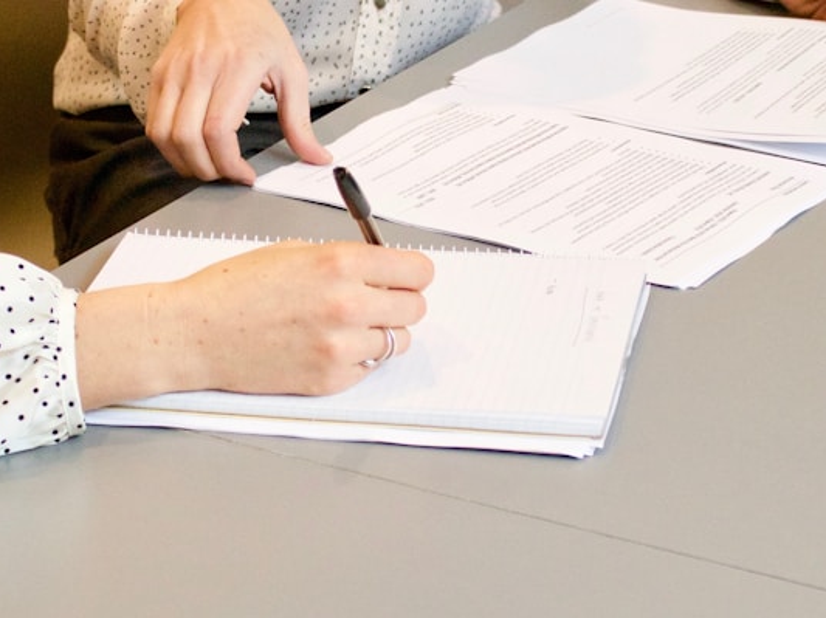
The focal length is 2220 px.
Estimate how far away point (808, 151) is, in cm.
108.2
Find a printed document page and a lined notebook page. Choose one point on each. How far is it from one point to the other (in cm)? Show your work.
Printed document page: at (567, 185), depth ~ 105.6 cm
Lined notebook page: at (456, 349), depth ~ 90.0 cm
Gap across the image ~ 9.6 cm
Depth gap = 105.6 - 90.0 = 15.6 cm
Total distance = sqrt(gap across the image**2 + depth gap**2) = sqrt(9.6**2 + 15.6**2) = 18.3 cm
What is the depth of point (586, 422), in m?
0.841
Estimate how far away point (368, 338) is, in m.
0.873
